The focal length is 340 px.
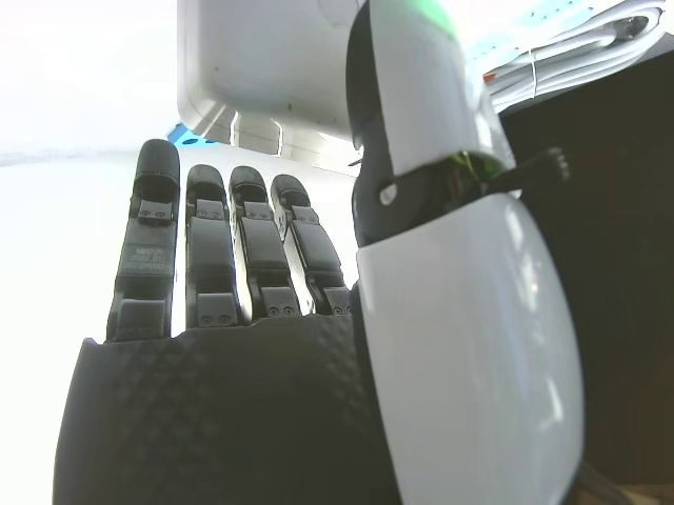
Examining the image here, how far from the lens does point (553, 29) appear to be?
0.603 feet

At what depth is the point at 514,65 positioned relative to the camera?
0.265 metres
